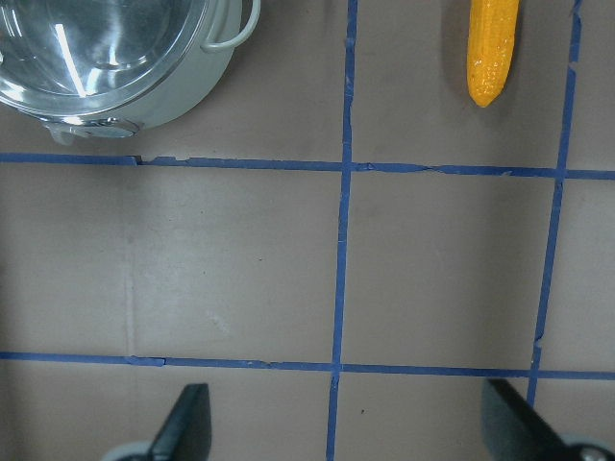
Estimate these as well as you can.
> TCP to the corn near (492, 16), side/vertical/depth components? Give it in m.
0.163 metres to the right, then 0.233 metres up, then 0.297 metres forward
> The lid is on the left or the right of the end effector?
left
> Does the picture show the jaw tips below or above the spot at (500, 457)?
above
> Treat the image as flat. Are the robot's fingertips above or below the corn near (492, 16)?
below
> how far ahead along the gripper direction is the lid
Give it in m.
0.269 metres
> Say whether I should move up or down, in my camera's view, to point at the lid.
up
